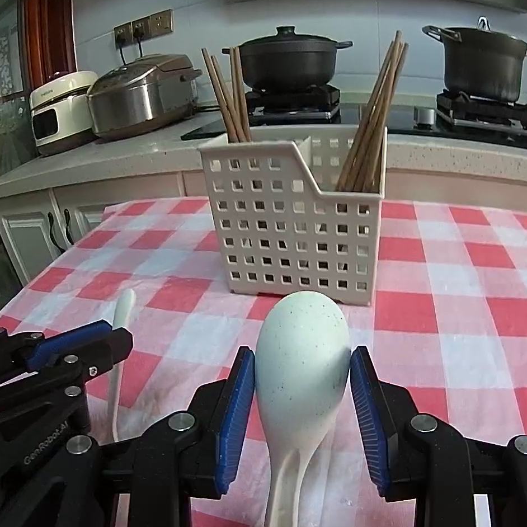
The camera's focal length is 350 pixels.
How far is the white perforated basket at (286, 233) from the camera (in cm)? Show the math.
Physical size ≈ 14.2 cm
Edge pixels: (210, 206), (380, 217)
Apparent size = √((380 − 210)² + (217 − 206)²) = 170 px
Distance from the camera = focal length × physical size / apparent size = 350 × 14.2 / 170 = 29.2 cm
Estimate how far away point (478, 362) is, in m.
0.242
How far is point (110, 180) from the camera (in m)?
0.598
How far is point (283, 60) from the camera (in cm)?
61.9
